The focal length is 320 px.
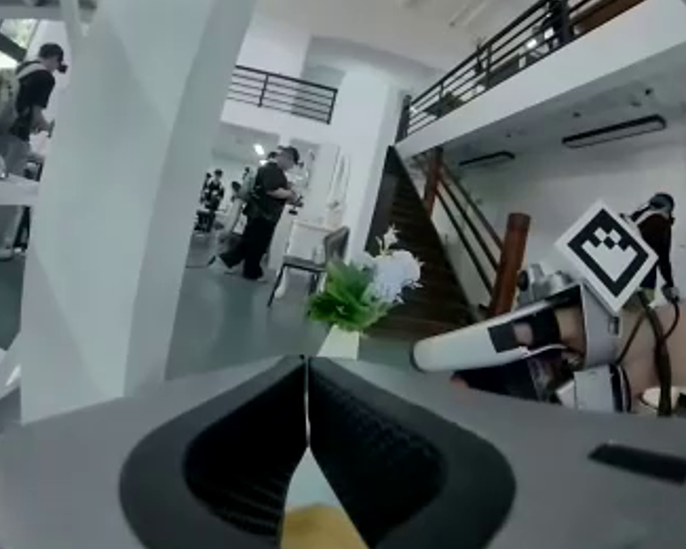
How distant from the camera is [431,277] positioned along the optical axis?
11.086 ft

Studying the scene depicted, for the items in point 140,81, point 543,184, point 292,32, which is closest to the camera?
point 140,81

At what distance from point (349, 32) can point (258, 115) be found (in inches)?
93.42

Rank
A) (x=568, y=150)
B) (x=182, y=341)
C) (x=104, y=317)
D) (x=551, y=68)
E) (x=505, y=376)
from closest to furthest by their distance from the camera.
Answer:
(x=505, y=376) → (x=104, y=317) → (x=182, y=341) → (x=551, y=68) → (x=568, y=150)

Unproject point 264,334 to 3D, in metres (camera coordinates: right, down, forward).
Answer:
(-0.539, 0.434, 2.234)

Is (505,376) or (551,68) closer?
(505,376)

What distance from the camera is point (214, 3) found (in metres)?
0.355

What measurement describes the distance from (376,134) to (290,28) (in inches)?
170.95

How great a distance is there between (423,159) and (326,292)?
194.37 inches

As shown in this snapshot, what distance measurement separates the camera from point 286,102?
5.187 m

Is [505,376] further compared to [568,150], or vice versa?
[568,150]

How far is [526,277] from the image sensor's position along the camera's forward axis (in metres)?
0.262

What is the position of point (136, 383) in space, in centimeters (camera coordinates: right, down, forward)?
(-35.3, 20.6, 49.8)

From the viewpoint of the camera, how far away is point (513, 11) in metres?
3.687

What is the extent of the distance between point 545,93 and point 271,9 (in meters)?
5.122

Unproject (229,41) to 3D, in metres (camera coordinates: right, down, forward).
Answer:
(-0.216, -0.443, 0.480)

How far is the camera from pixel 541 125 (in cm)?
320.0

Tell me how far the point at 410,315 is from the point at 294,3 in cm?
582.4

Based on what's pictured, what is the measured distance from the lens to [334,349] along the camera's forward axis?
0.554 metres

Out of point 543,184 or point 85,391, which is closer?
point 85,391

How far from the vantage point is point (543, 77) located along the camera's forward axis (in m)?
2.344

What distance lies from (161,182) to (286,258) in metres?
2.397

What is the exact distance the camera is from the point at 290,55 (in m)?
4.925
